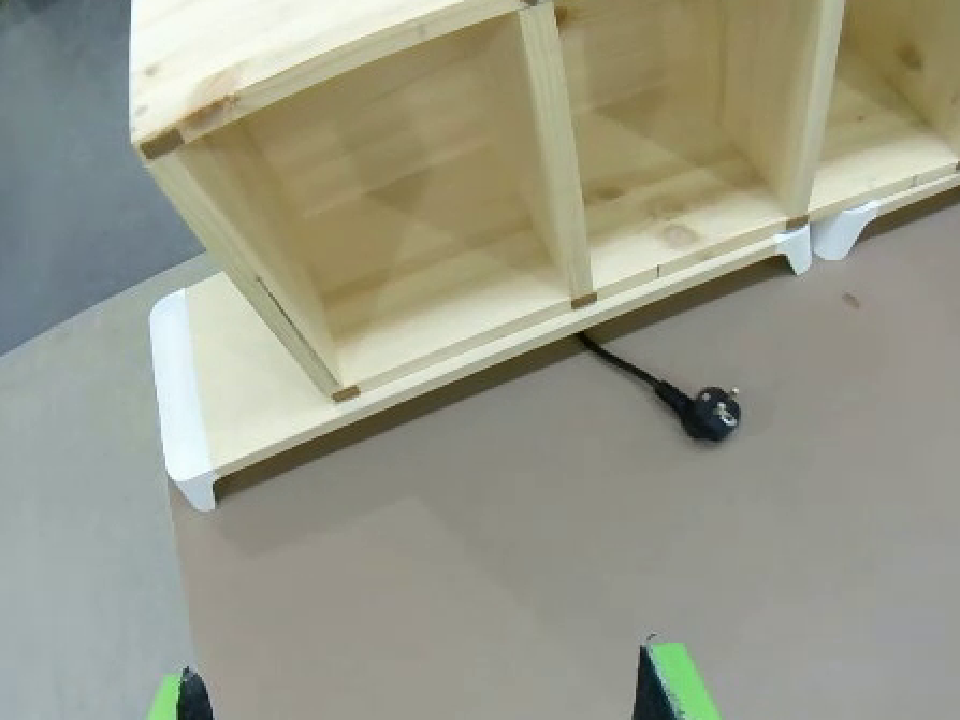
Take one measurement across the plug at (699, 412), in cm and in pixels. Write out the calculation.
Real size ≈ 5.3 cm
Edge pixels: (671, 410), (739, 416)
Size in pixels = √((739 − 671)² + (416 − 410)²) = 68 px
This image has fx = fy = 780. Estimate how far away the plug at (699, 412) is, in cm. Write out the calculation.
Depth = focal length × real size / size in pixels = 780 × 5.3 / 68 = 60.8 cm
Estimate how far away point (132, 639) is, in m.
1.46
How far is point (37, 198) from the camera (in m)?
2.16
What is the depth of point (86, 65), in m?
2.45
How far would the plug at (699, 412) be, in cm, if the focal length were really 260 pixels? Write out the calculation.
Depth = focal length × real size / size in pixels = 260 × 5.3 / 68 = 20.3 cm
